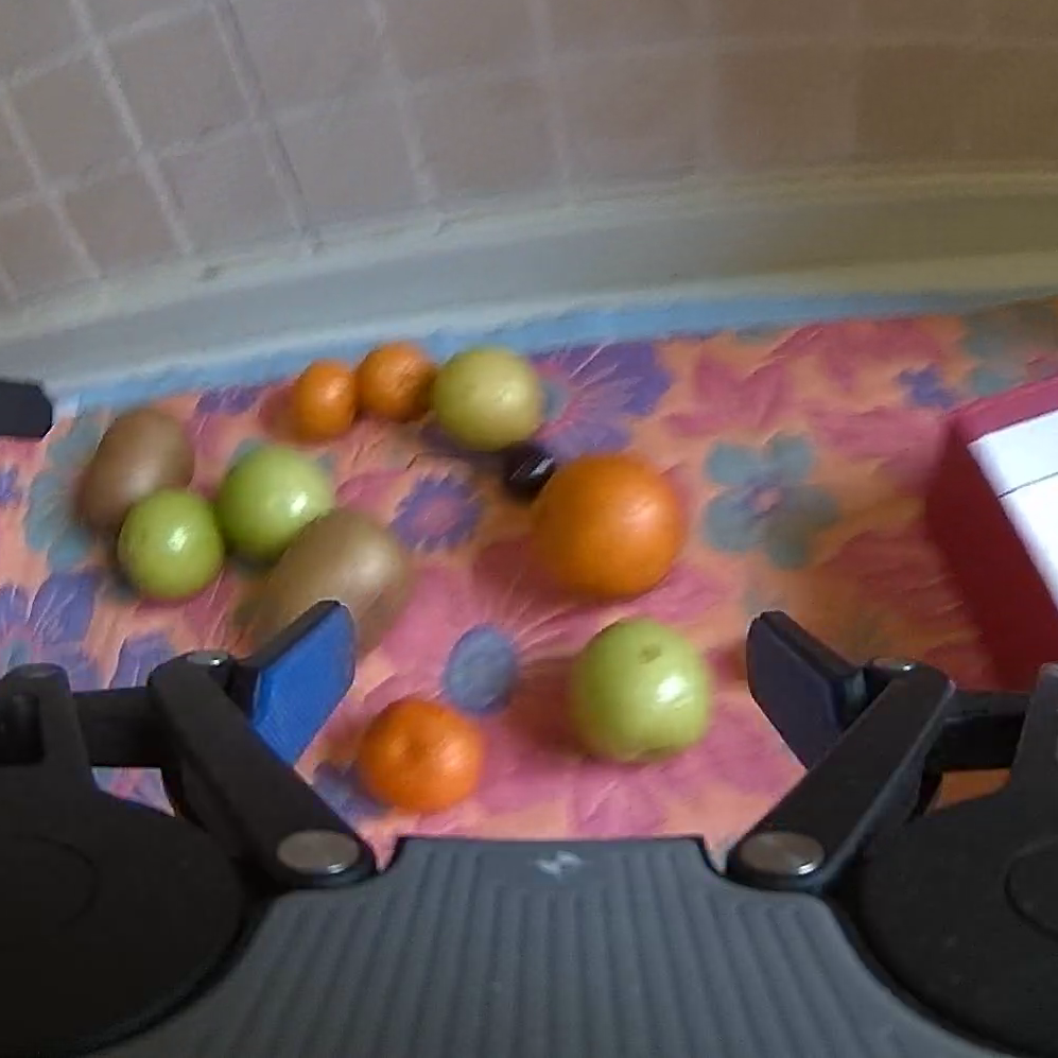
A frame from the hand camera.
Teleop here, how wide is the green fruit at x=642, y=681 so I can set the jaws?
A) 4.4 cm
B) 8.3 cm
A) 4.4 cm
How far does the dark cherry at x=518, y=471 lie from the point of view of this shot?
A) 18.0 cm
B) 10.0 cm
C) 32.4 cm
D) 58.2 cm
C) 32.4 cm
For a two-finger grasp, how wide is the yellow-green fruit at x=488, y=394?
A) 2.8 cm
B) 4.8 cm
B) 4.8 cm
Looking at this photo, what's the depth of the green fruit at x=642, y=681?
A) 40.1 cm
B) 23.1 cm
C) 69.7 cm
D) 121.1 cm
B) 23.1 cm
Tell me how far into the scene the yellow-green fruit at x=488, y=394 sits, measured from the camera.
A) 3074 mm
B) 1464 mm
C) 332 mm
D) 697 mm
C) 332 mm
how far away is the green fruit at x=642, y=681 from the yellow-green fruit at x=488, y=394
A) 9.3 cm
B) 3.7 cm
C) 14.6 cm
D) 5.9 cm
C) 14.6 cm
